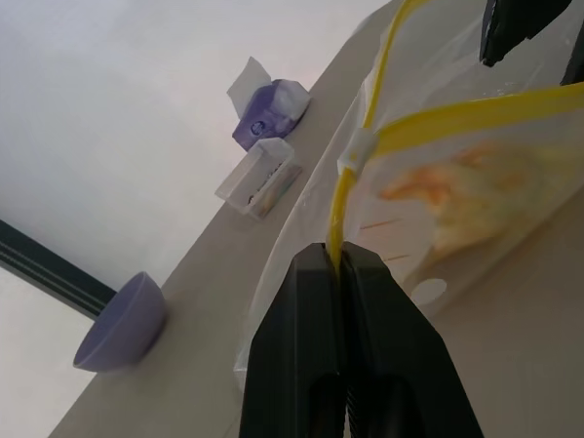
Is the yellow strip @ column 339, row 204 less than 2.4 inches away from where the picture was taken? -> Nope.
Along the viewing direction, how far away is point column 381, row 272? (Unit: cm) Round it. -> The distance between the lens and point column 381, row 272 is 8 centimetres.
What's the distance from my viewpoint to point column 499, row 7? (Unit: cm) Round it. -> The camera is separated from point column 499, row 7 by 15 centimetres.
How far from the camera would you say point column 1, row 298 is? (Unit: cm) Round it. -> Along the camera's viewing axis, point column 1, row 298 is 77 centimetres out.
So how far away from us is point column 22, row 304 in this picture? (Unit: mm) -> The distance from the camera to point column 22, row 304 is 780 millimetres.
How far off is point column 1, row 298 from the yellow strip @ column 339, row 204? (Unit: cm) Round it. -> Measured point to point, the yellow strip @ column 339, row 204 and point column 1, row 298 are 92 centimetres apart.
